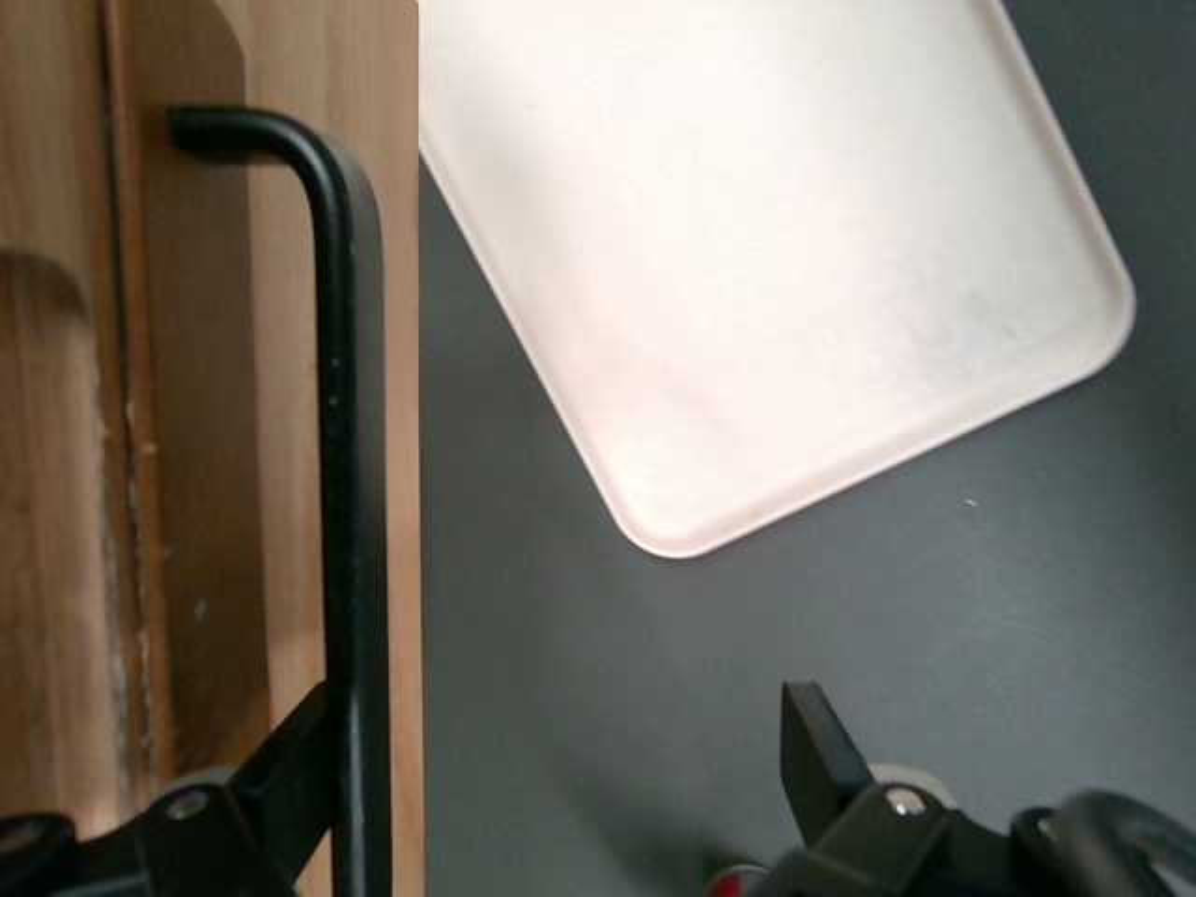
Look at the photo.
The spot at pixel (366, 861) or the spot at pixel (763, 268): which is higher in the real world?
Of the spot at pixel (366, 861) and the spot at pixel (763, 268), the spot at pixel (366, 861) is higher.
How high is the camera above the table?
The lens's height over the table is 15 in.
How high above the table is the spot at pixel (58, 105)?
Relative to the table, the height of the spot at pixel (58, 105) is 11 in.
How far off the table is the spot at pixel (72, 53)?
The spot at pixel (72, 53) is 11 in above the table.
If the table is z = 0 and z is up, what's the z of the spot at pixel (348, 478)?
Relative to the table, the height of the spot at pixel (348, 478) is 11 in.
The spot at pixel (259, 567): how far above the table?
The spot at pixel (259, 567) is 10 in above the table.
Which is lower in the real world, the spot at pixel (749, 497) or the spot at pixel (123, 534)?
Of the spot at pixel (749, 497) and the spot at pixel (123, 534), the spot at pixel (749, 497) is lower.
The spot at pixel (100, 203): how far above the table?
Relative to the table, the height of the spot at pixel (100, 203) is 11 in.
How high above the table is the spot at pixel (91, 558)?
Relative to the table, the height of the spot at pixel (91, 558) is 11 in.
